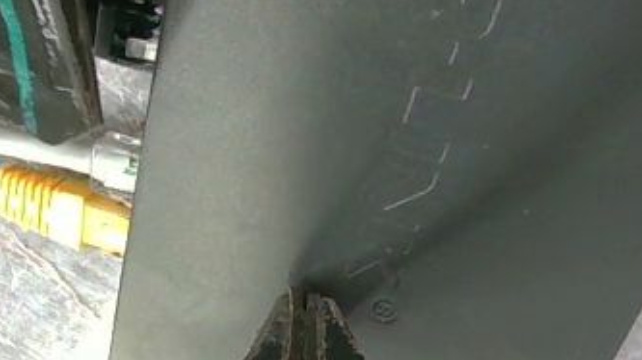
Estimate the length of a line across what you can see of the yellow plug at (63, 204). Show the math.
Actual span ≈ 1.4 cm
Endpoints: (50, 238), (73, 179)
Apparent span = √((73 − 50)² + (238 − 179)²) = 63 px
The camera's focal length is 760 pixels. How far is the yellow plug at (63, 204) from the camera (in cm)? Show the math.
Depth = focal length × actual span ÷ apparent span = 760 × 1.4 ÷ 63 = 16.9 cm
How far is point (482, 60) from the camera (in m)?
0.126
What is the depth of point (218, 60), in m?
0.133
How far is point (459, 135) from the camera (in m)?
0.132
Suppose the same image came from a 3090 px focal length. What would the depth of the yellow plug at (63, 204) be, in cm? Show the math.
Depth = focal length × actual span ÷ apparent span = 3090 × 1.4 ÷ 63 = 68.7 cm
